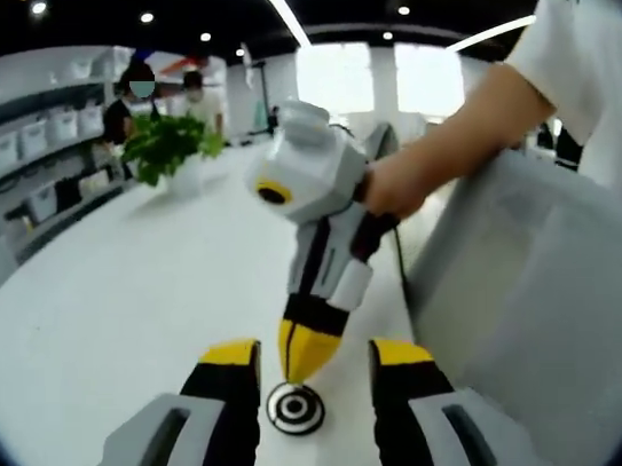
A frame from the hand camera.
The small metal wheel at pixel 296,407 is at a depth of 0.149 metres.
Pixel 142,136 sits 0.593 metres from the camera.
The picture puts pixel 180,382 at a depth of 0.181 metres.
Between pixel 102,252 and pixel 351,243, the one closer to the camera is pixel 351,243.
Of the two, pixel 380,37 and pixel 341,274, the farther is pixel 380,37.
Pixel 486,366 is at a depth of 0.143 metres.
